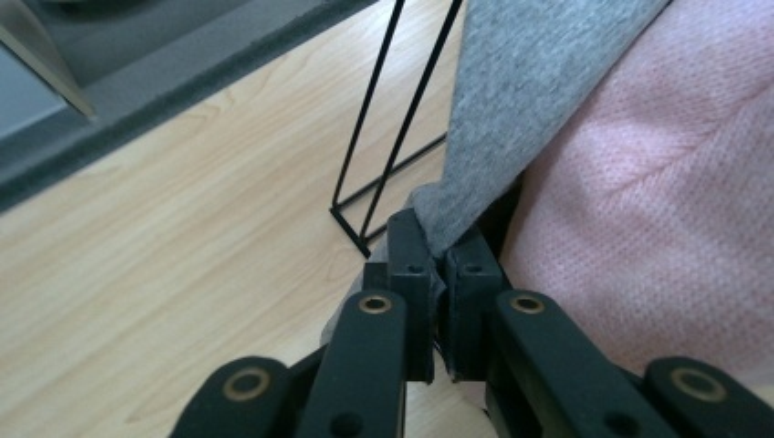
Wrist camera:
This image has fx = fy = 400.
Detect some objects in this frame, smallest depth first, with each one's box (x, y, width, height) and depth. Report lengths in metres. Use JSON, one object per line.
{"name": "pink knit cloth", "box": [502, 0, 272, 385], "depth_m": 0.081}
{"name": "dark gray tray", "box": [0, 0, 376, 212], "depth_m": 1.232}

